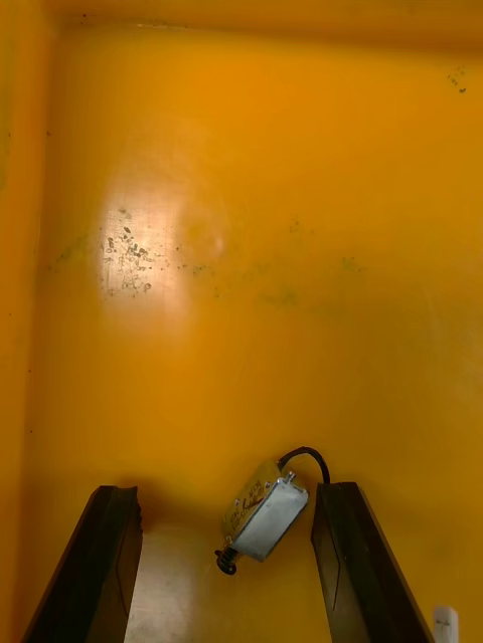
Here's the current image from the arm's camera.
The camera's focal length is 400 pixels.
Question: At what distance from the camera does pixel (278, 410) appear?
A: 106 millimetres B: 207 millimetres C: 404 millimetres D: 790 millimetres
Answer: A

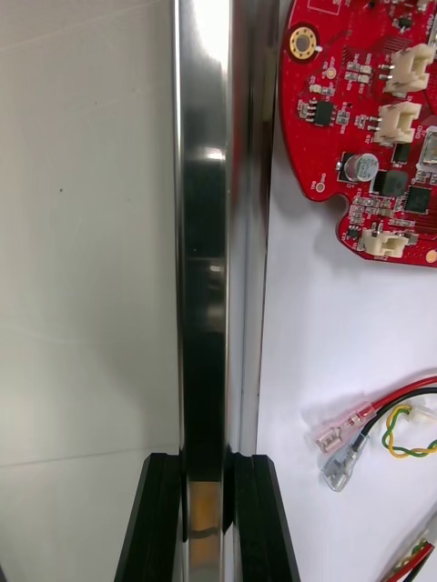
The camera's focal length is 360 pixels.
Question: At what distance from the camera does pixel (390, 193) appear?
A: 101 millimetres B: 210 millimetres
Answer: A

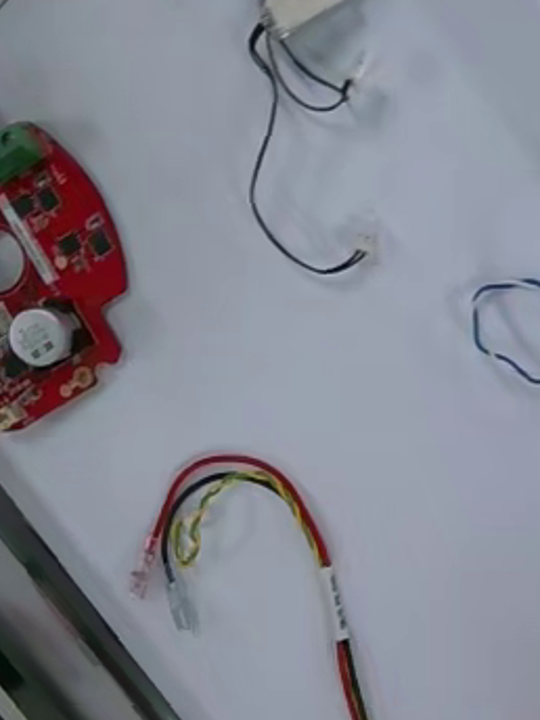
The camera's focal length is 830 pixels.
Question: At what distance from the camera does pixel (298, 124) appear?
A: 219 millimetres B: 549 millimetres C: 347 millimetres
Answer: A

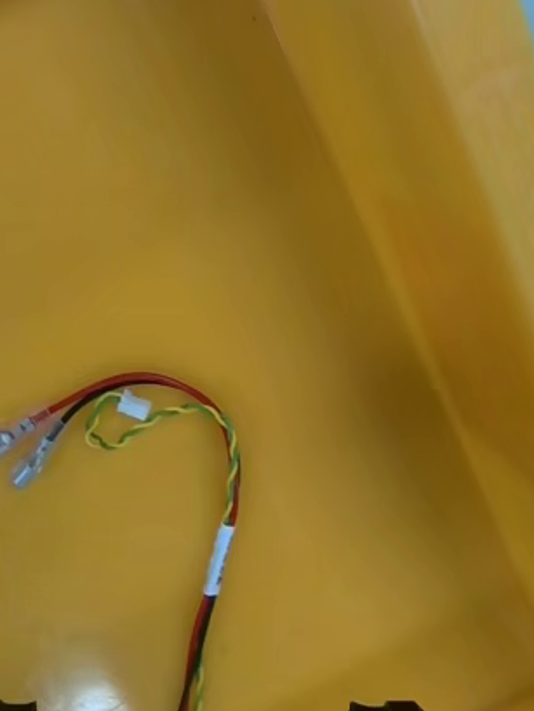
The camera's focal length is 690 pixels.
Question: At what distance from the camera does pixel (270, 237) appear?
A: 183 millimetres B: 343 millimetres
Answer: A

